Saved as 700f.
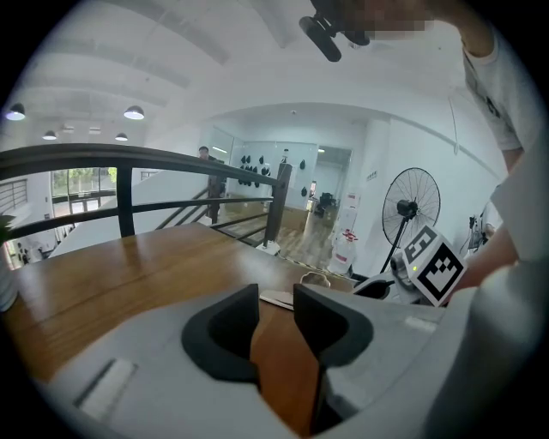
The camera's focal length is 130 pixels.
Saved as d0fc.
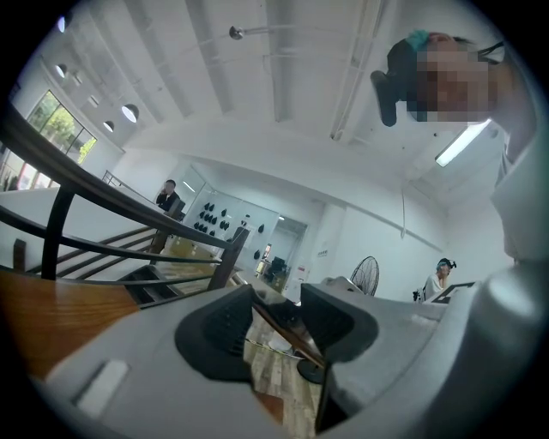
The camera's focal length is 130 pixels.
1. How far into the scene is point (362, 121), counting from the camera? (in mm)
1608
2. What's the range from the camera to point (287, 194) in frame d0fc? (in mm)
3787
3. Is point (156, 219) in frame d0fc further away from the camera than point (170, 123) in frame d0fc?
No
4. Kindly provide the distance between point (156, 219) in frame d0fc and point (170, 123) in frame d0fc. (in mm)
4674
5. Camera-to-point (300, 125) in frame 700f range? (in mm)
3015
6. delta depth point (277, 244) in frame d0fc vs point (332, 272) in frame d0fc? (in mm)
2843
